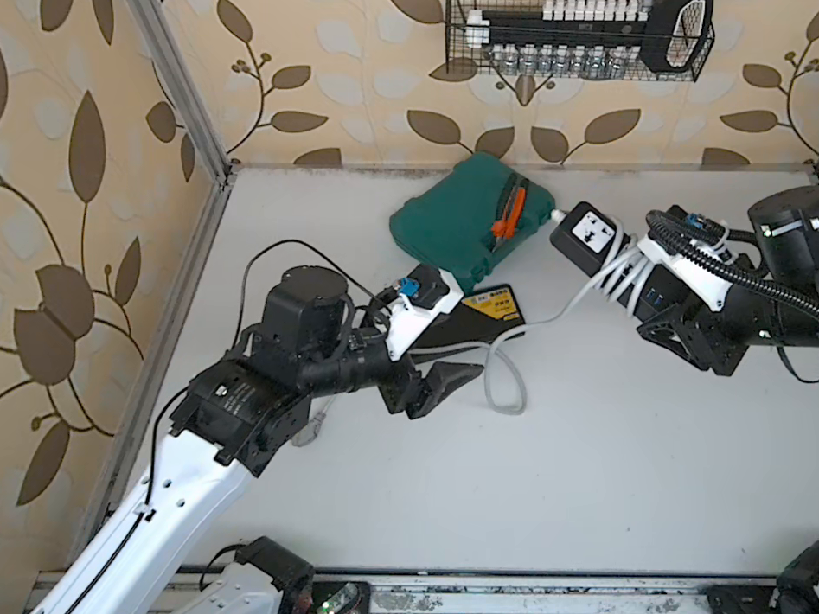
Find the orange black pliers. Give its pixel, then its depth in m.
(503, 230), 1.068 m
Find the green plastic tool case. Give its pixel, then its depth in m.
(483, 204), 1.086 m
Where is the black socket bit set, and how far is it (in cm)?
(666, 29), 85.0 cm
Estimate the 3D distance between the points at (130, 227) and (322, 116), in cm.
37.6
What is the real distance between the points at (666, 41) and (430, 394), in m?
0.575
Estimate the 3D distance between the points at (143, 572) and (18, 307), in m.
0.475
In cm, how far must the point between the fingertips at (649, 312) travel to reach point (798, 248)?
20.6
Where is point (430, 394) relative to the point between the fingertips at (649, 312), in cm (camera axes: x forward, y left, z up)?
-5.1, 22.2, -7.2
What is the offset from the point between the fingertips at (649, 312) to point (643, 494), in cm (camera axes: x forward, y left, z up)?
19.4, -4.3, -26.7
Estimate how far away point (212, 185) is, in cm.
127.4
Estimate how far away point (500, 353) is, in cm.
96.8
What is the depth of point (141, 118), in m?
1.030
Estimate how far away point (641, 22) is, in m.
0.844
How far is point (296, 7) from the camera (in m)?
1.008
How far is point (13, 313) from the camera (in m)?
0.745
